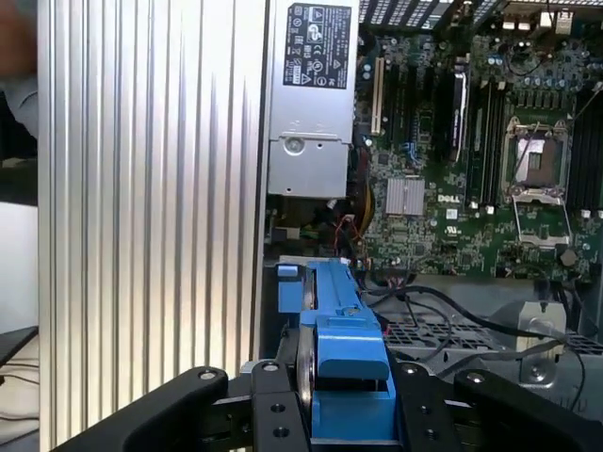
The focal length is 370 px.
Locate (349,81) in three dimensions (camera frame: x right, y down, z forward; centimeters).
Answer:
(3.6, -11.6, 29.1)

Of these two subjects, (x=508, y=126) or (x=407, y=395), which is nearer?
(x=407, y=395)

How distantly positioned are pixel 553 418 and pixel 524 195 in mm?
417

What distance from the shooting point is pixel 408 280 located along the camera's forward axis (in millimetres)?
458

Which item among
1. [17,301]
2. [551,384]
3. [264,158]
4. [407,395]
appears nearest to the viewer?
[407,395]

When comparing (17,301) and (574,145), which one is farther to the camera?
(17,301)

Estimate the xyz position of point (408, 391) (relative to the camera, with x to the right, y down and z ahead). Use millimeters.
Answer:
(26, 41, 91)

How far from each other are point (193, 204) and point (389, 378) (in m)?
0.410

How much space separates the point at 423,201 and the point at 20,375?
0.642 m

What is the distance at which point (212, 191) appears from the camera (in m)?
0.470

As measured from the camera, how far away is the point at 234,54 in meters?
0.457

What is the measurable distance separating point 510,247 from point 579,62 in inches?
9.15

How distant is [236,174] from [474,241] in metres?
0.305

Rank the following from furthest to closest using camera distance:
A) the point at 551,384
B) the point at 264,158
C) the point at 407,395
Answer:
the point at 551,384 → the point at 264,158 → the point at 407,395

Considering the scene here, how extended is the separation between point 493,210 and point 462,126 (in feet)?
0.390

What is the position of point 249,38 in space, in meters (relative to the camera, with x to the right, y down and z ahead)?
(-0.067, -0.236, 0.456)

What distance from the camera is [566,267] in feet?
1.479

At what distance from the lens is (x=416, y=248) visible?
1.468 ft

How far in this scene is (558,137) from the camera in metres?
0.438

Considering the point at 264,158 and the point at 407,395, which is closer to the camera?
the point at 407,395

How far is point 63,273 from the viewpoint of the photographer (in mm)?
473

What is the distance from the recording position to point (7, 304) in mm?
567

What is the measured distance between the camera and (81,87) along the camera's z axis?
45.8cm
